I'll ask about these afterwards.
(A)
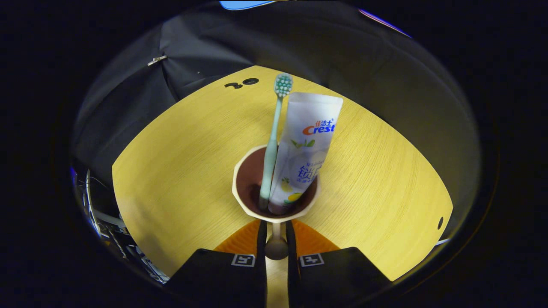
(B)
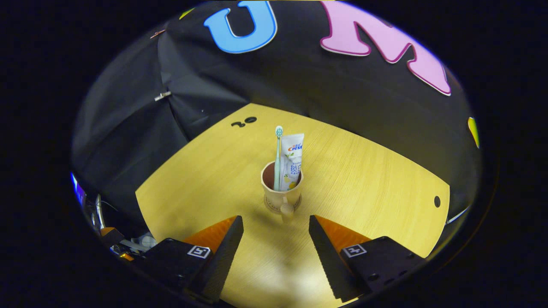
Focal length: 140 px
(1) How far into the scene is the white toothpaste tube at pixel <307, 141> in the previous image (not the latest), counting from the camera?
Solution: ~84 millimeters
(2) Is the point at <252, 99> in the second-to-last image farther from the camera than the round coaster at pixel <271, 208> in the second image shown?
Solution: Yes
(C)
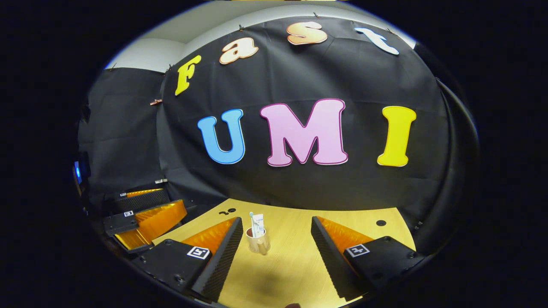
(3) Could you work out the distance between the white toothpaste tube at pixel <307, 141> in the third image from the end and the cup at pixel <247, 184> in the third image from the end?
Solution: ~84 millimeters
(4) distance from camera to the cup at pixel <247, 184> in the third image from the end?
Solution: ~137 millimeters
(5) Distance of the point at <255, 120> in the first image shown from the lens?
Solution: ~290 millimeters
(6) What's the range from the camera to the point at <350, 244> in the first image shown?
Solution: ~148 millimeters
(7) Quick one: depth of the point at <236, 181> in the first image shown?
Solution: ~119 millimeters
